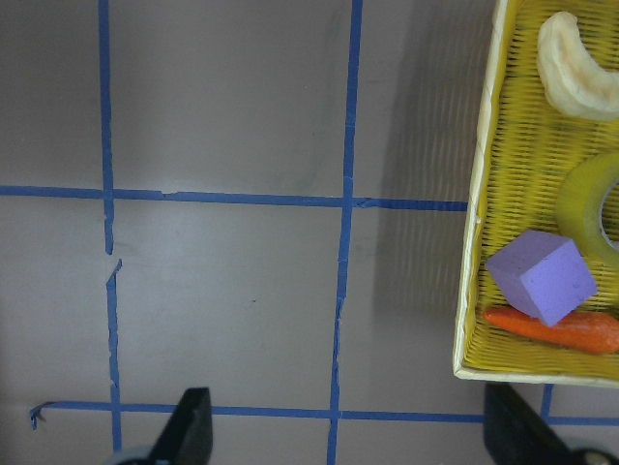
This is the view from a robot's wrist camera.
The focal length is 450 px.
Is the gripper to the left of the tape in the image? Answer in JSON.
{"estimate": true}
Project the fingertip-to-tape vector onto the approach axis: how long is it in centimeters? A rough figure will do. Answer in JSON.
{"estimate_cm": 27}
